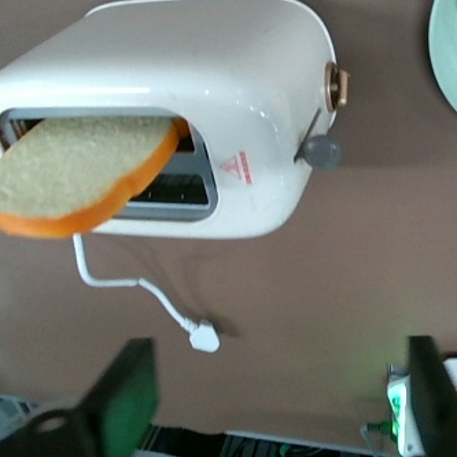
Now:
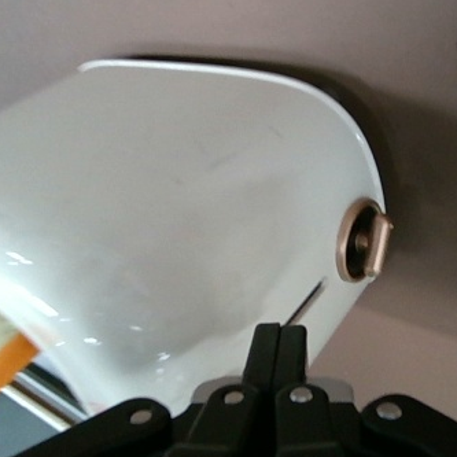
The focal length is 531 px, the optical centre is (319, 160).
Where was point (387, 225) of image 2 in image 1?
[347, 75]
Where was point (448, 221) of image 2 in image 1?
[368, 82]
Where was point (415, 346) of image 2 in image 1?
[346, 182]
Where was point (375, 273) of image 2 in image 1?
[342, 102]
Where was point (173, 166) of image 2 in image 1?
[243, 33]
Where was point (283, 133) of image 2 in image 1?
[289, 20]
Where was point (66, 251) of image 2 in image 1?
[218, 64]
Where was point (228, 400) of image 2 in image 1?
on the gripper
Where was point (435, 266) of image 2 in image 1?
[361, 116]
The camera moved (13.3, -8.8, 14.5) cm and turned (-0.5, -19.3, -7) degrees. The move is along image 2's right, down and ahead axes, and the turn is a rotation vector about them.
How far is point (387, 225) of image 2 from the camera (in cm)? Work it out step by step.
Same point in image 1: (347, 75)
Lens distortion: small
Without the rotation = (347, 75) rotated by (0.5, 19.3, 7) degrees = (549, 79)
Shift in x = 549 - 387 = 162 px
Pixels from centre = 549 - 319 = 230 px
Depth = (focal length × move right - pixels from centre × move ahead) / shift = (531 × 13.3 - 230 × 14.5) / 162 = (7062.3 - 3335) / 162 = 3727.3 / 162 = 23.0 cm
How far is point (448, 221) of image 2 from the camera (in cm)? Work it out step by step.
Same point in image 1: (368, 82)
Lens distortion: small
Without the rotation = (368, 82) rotated by (0.5, 19.3, 7) degrees = (572, 88)
Shift in y = 88 - 221 = -133 px
Pixels from centre = 88 - 160 = -72 px
Depth = (focal length × move down - pixels from centre × move ahead) / shift = (531 × (-8.8) - (-72) × 14.5) / (-133) = (-4672.8 - (-1044)) / (-133) = -3628.8 / (-133) = 27.3 cm
